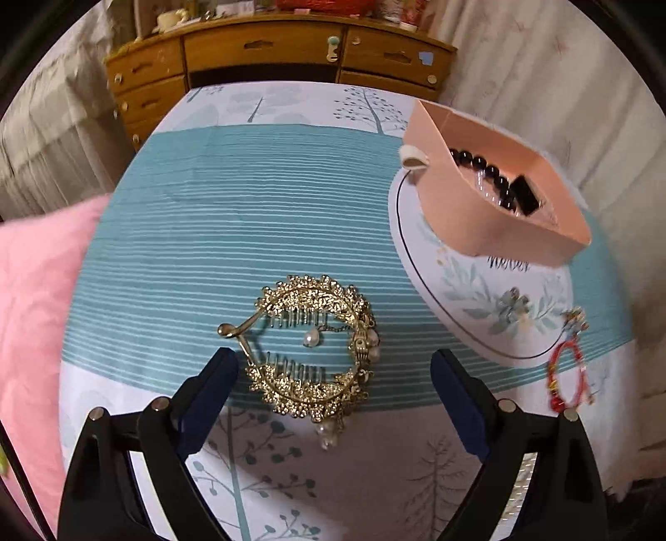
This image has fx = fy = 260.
Query: how far is the spot at 335,161 from the pink box at pixel 500,208 in real life
Answer in cm. Roughly is fine. Not visible? Then just say "missing".
Result: 13 cm
Query: At what distance from the camera does the spot at 179,363 appear in cm? Roughly is fine.
Result: 11 cm
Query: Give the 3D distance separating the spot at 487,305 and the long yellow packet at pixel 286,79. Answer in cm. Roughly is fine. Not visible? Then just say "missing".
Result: missing
